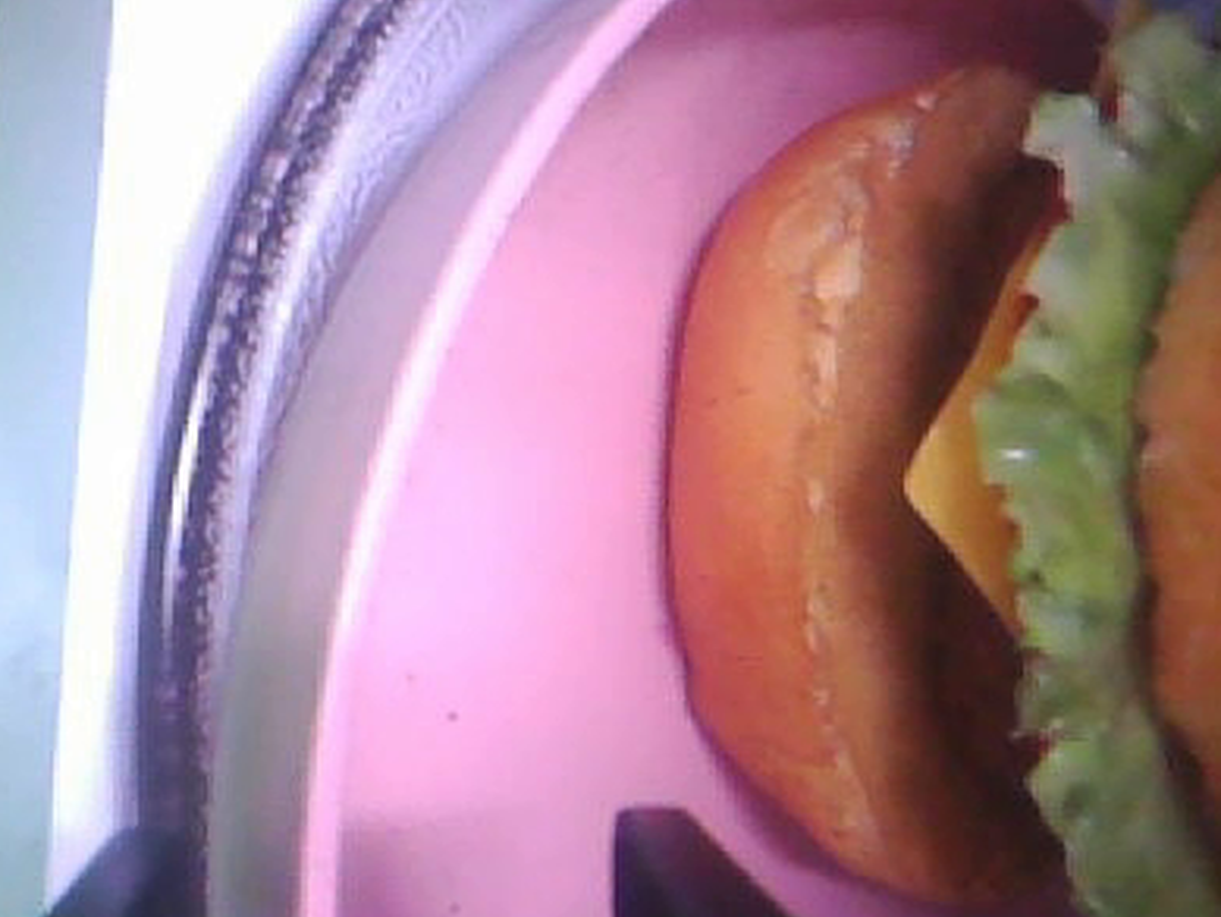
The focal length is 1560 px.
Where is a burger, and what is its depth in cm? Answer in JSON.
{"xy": [1049, 450], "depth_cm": 15.7}
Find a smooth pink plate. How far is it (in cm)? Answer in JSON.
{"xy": [484, 607], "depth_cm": 17.9}
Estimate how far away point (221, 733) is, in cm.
13.9
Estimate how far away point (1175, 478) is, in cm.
16.0
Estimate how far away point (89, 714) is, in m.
0.141
